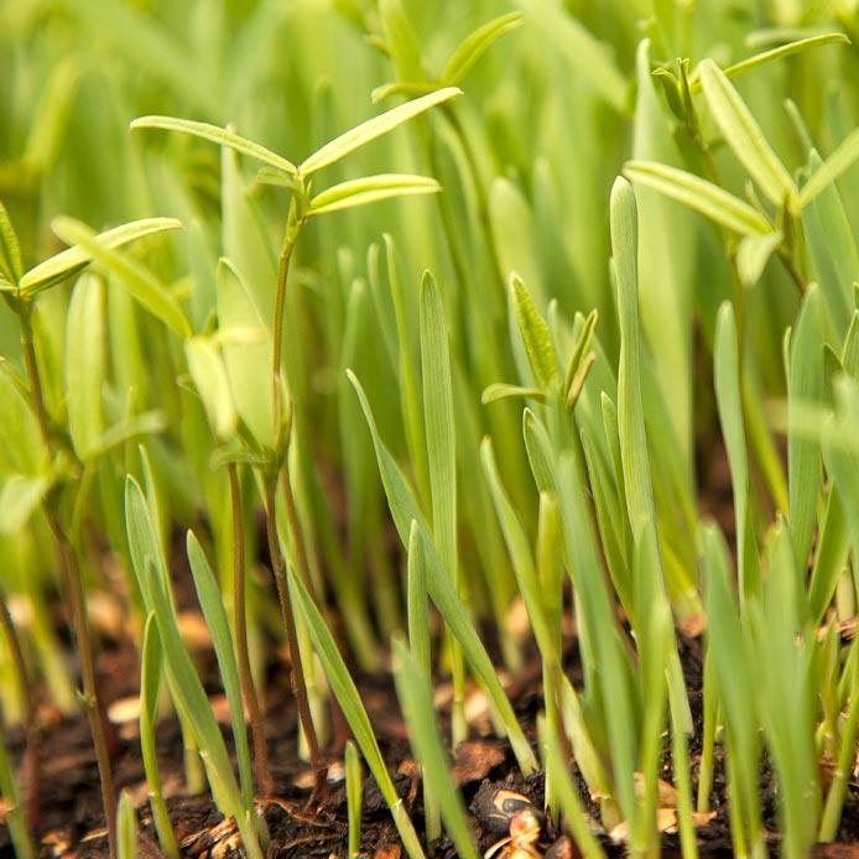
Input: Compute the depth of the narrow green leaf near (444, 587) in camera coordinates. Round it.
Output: 19 centimeters, roughly.
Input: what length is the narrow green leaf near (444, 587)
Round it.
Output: Somewhere around 5 centimeters.
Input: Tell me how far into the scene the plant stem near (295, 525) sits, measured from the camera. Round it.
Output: That's 19 centimeters.
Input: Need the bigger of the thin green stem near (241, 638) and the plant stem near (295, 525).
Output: That's the plant stem.
